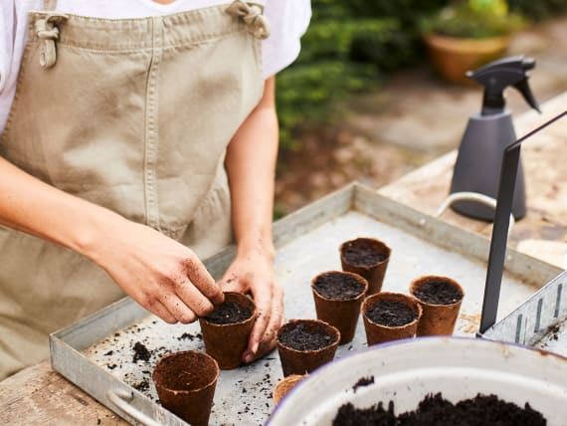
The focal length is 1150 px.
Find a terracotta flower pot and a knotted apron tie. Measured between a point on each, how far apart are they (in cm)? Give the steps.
Terracotta flower pot: pixel (463, 55), depth ≈ 385.7 cm
Knotted apron tie: pixel (49, 37), depth ≈ 139.8 cm
Offset across the image ≈ 93.8 cm
Depth offset = 385.7 - 139.8 = 245.9 cm
Total distance = √(offset across the image² + depth offset²) = √(93.8² + 245.9²) = 263.2 cm
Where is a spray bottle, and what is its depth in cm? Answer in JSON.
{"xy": [490, 137], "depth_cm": 170.1}
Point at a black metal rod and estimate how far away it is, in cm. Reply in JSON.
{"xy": [503, 227], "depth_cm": 122.4}
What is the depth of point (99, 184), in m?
1.488
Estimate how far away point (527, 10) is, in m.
4.655
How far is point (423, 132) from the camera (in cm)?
354.7
